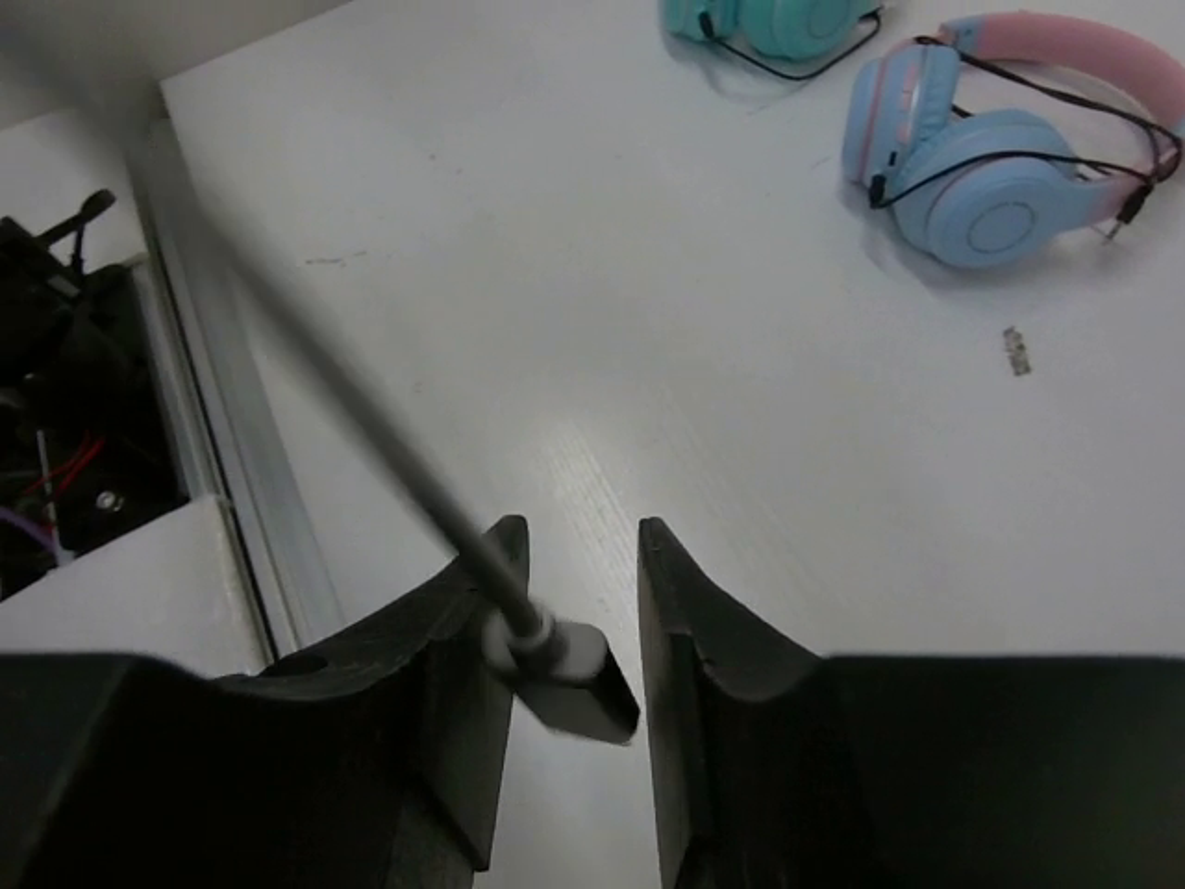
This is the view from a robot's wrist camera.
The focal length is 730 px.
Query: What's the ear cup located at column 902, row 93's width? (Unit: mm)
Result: 54 mm
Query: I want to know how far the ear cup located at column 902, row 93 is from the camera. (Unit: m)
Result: 0.393 m
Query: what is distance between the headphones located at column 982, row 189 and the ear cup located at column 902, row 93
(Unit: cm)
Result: 7.4 cm
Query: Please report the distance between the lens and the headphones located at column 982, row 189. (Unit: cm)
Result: 36.5 cm
